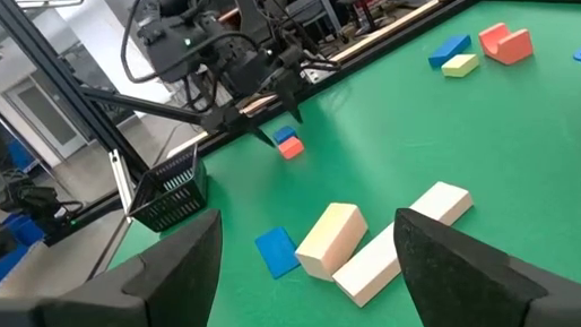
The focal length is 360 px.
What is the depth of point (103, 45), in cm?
417.8
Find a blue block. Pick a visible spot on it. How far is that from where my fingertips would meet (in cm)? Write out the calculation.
Where the fingertips would meet: at (307, 221), depth ≈ 10.9 cm
Blue block: at (276, 247), depth ≈ 34.1 cm
Forward = object depth − fingertip depth = 34.1 − 10.9 = 23.2 cm
Right of the fingertips ≈ -0.7 cm
Down from the fingertips ≈ 6.3 cm
Distance = √(forward² + right² + down²) = √(23.2² + (-0.7)² + 6.3²) = 24.1 cm
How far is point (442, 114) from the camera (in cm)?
40.7
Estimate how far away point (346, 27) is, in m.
3.773
